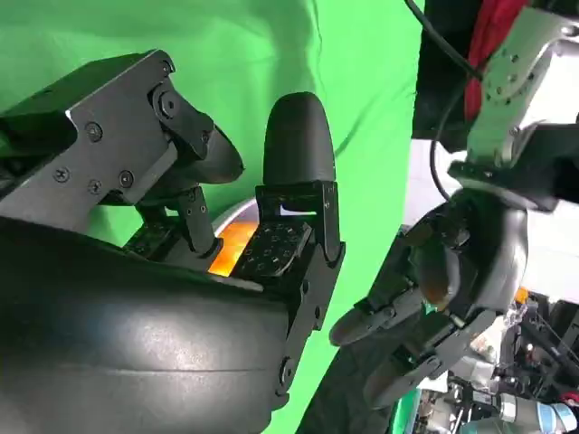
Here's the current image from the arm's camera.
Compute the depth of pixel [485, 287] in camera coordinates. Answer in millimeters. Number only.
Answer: 223
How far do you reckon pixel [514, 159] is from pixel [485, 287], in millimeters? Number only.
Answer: 82
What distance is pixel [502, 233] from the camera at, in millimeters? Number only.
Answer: 220
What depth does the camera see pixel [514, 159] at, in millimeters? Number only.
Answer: 216
